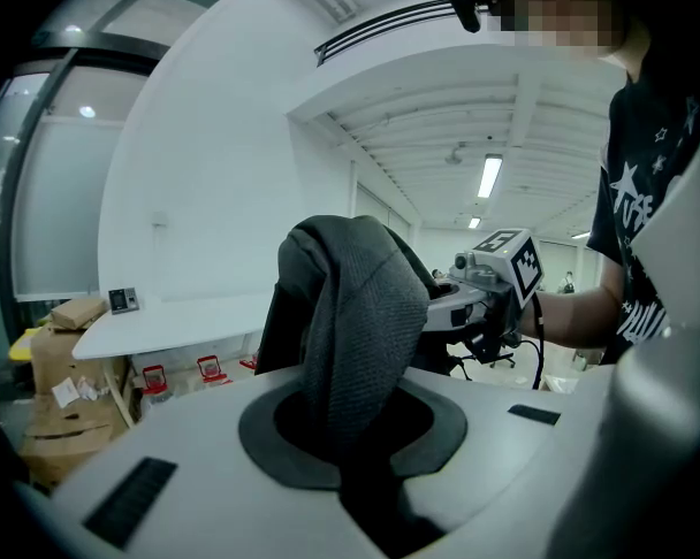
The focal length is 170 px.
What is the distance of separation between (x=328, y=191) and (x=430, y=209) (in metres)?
3.74

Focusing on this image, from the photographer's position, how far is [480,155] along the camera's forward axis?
1.72 m

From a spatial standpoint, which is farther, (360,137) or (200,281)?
(360,137)

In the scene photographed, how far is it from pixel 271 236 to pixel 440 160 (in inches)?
100.86

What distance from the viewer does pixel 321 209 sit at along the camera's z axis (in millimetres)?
1850

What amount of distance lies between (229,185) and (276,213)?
17.91 inches

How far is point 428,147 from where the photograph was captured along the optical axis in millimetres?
1878

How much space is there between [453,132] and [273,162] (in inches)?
78.10

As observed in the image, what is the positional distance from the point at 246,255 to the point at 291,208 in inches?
24.35

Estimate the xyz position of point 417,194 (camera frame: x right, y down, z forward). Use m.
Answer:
(1.542, -1.933, 3.601)

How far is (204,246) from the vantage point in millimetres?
941

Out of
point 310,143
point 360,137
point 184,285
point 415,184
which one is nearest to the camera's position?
point 184,285

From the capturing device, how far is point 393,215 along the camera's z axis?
13.682 feet

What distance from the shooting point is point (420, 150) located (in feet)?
6.45

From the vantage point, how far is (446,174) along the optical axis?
246.1 centimetres

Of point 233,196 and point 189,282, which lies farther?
point 233,196

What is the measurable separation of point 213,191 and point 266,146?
615 mm

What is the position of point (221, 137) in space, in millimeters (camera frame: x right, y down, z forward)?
(-907, -1017, 848)

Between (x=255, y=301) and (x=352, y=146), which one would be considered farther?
(x=352, y=146)

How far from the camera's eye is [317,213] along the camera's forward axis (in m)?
1.80

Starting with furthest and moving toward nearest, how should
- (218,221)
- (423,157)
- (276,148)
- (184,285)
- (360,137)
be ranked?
1. (423,157)
2. (360,137)
3. (276,148)
4. (218,221)
5. (184,285)

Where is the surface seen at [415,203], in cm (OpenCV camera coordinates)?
(169.3, -198.9, 415.3)

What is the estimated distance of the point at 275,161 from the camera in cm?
126.4
